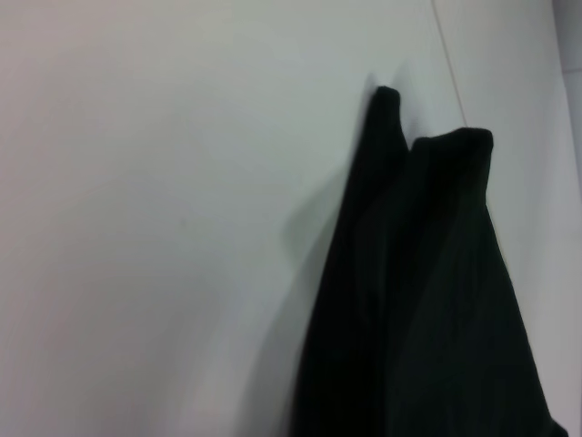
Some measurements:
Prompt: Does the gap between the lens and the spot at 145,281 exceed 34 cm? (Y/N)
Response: N.

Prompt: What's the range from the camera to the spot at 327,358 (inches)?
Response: 7.8 in.

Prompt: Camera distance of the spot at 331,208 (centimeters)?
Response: 22.1 cm.

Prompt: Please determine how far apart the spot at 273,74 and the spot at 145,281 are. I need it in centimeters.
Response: 8.9 cm.

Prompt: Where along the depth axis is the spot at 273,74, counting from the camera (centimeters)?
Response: 18.8 cm.

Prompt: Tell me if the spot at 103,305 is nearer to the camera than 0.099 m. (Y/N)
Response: N.

